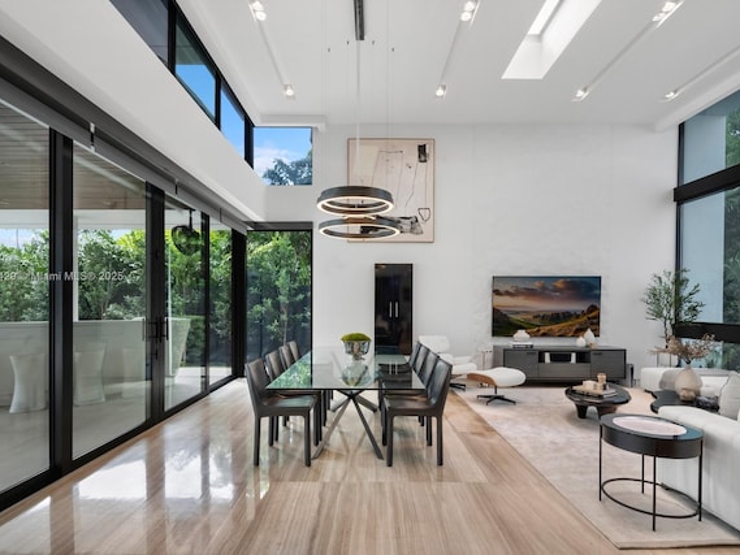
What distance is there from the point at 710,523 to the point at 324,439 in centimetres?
280

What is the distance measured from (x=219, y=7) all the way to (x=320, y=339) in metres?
4.92

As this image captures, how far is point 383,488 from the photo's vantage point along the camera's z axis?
10.8 ft

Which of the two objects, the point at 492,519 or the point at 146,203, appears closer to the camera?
the point at 492,519

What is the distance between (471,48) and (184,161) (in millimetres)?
3551

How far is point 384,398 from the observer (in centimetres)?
419

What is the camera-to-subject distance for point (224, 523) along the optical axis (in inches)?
110

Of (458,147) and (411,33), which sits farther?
(458,147)

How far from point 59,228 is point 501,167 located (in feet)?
21.3

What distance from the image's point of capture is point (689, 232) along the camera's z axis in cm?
746

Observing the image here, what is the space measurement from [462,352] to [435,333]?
0.57 metres

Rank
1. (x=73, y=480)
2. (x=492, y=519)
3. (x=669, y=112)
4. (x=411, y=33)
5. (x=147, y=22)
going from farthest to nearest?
(x=669, y=112) > (x=411, y=33) > (x=147, y=22) > (x=73, y=480) > (x=492, y=519)

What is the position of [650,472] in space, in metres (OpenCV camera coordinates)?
(2.17, 1.51, 3.54)

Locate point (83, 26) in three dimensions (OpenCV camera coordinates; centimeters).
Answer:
(-175, -153, 282)

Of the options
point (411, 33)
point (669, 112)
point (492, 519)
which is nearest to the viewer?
point (492, 519)

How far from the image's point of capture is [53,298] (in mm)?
3363

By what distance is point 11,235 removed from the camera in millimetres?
3000

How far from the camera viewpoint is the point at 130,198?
4431 millimetres

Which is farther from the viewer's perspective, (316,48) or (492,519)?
(316,48)

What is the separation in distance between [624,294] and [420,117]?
178 inches

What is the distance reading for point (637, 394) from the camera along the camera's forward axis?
6.73m

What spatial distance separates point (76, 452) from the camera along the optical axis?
142 inches

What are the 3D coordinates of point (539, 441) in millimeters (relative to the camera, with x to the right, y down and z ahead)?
(1641, 1589, 4453)
